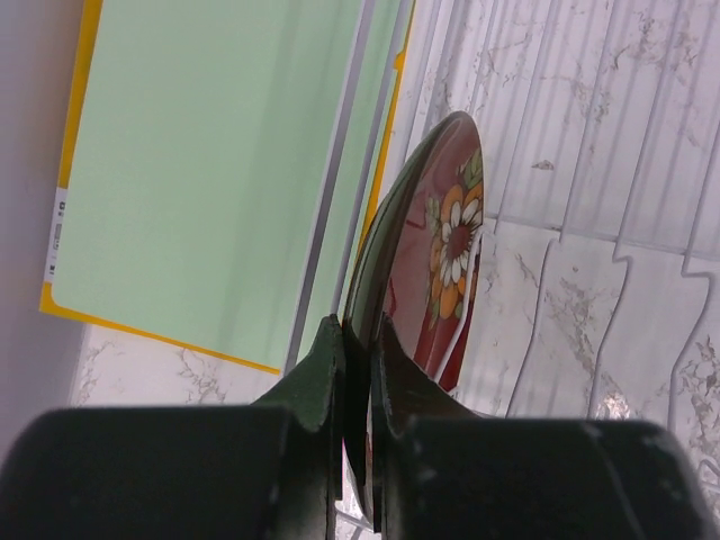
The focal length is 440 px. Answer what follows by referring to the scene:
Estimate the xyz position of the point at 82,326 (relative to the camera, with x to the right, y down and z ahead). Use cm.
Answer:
(-22.2, 4.3, 34.2)

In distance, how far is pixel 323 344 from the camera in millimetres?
115

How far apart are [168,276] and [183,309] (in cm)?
2.6

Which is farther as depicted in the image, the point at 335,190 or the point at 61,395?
the point at 61,395

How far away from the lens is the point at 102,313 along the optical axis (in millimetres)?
316

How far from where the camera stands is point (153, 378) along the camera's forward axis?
1.063 feet

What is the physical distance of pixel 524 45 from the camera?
25.7 cm

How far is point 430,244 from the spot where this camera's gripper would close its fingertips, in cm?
5.4

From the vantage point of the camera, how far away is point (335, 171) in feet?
0.918

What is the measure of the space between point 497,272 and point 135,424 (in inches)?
9.71

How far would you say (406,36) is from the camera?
272 mm

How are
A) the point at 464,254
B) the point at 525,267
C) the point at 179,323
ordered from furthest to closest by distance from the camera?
the point at 179,323, the point at 525,267, the point at 464,254

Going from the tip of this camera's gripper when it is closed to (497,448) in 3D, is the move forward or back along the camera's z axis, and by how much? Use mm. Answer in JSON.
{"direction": "back", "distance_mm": 117}

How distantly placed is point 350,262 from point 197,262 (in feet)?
0.352

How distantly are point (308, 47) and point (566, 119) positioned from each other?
16.5cm

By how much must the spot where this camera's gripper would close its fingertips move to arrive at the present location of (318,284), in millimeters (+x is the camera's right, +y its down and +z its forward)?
(-29, -11, 135)

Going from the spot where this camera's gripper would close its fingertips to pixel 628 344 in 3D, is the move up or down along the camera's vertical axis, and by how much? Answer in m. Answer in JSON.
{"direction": "down", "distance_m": 0.022}

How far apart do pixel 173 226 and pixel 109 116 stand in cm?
9.4

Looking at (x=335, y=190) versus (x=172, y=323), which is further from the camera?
(x=172, y=323)

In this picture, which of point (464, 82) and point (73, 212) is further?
point (73, 212)

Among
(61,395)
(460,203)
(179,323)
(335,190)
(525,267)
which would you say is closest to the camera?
(460,203)

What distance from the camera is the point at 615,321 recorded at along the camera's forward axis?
24.5cm

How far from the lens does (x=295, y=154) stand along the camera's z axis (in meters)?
0.284

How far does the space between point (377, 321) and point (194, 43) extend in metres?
0.272

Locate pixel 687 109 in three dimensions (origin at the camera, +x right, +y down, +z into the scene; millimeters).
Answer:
(174, -88, 236)

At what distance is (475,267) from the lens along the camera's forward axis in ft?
0.788

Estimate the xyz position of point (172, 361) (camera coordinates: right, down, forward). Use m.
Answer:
(-0.141, 0.066, 0.319)
